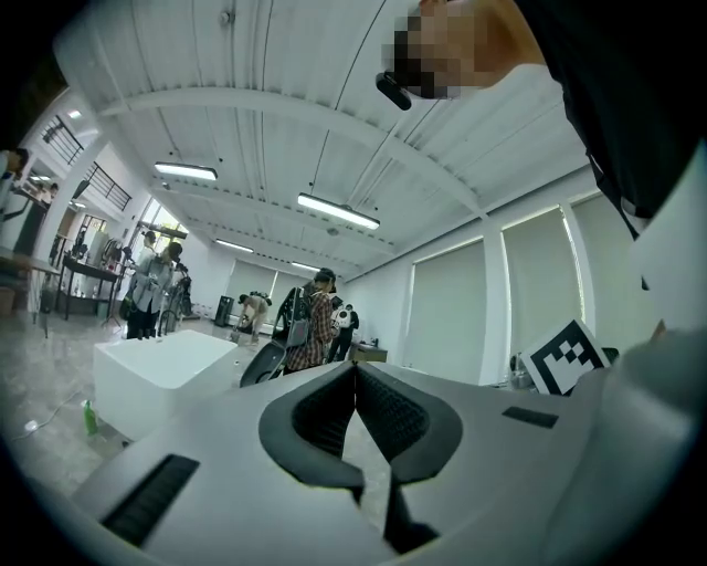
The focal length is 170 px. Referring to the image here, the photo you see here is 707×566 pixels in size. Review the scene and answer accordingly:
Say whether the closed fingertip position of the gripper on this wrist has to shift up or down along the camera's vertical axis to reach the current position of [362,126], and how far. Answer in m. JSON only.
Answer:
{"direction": "up", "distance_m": 1.464}

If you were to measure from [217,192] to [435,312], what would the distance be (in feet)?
13.934

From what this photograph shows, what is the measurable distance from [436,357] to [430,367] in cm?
19.9

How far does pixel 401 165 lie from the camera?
160.4cm

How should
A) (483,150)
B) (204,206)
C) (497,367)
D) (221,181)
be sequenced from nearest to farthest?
(483,150) → (497,367) → (221,181) → (204,206)

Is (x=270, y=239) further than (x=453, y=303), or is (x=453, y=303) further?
(x=270, y=239)

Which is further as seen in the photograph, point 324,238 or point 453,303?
point 324,238

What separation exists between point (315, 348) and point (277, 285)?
398.7cm

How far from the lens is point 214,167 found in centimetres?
177.9

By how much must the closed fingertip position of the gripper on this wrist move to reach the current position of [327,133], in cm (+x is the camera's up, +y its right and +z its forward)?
(155.8, -27.2, 124.1)

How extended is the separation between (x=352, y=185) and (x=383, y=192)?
0.428m

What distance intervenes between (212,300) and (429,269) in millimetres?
5813

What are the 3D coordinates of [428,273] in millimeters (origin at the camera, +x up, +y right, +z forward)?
(144, 1317, 2811)

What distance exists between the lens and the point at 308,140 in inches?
57.28

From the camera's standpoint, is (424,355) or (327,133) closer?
(327,133)

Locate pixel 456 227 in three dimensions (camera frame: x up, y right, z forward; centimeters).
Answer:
(79.8, 150.3, 215.1)

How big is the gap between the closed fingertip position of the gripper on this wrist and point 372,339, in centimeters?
383.6

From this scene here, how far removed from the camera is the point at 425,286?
279.4cm

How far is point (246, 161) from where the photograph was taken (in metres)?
1.739

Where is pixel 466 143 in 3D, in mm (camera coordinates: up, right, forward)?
(1323, 1076, 1134)

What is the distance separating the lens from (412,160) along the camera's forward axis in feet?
4.492

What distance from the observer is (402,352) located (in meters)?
2.887

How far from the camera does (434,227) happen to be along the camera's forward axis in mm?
2489

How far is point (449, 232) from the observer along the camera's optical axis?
246.1 centimetres

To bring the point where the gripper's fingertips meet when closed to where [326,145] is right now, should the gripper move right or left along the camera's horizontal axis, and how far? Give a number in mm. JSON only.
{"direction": "left", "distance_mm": 301}

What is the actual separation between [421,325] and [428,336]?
0.233 metres

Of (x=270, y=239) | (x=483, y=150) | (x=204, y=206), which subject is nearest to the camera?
(x=483, y=150)
